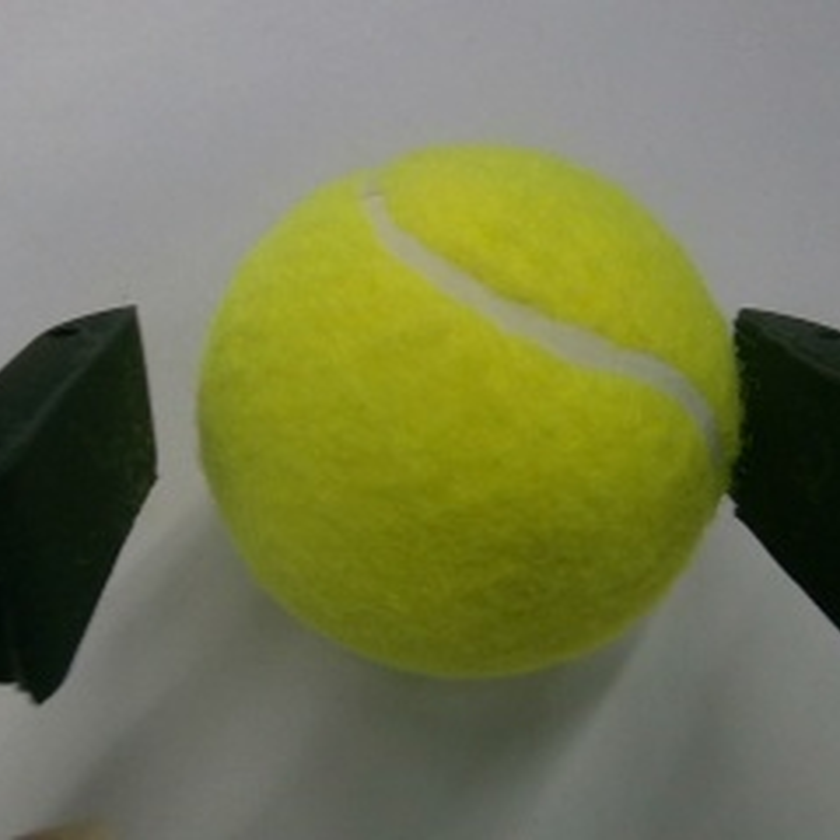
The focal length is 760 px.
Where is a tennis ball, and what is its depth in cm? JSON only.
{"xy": [470, 400], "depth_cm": 6.7}
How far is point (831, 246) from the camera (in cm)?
16.3
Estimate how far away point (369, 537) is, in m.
0.071
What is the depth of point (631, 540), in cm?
6.6
